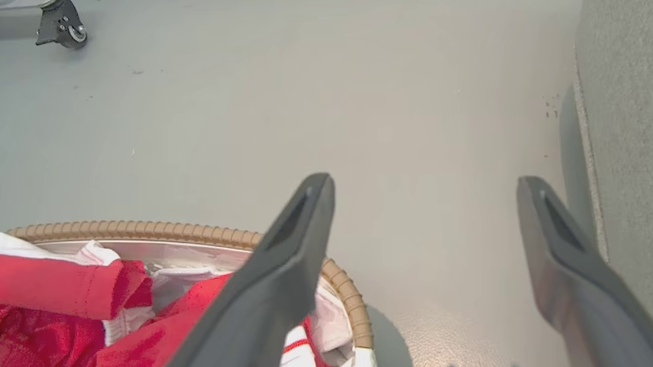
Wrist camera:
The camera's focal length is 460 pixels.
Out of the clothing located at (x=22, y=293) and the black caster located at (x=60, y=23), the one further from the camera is the black caster.
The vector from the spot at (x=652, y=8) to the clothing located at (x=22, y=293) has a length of three hundred ninety millimetres.
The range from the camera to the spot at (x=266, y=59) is six hundred eighty-one millimetres.
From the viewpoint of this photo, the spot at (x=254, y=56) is six hundred ninety millimetres away.
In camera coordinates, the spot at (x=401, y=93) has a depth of five hundred eighty-two millimetres.
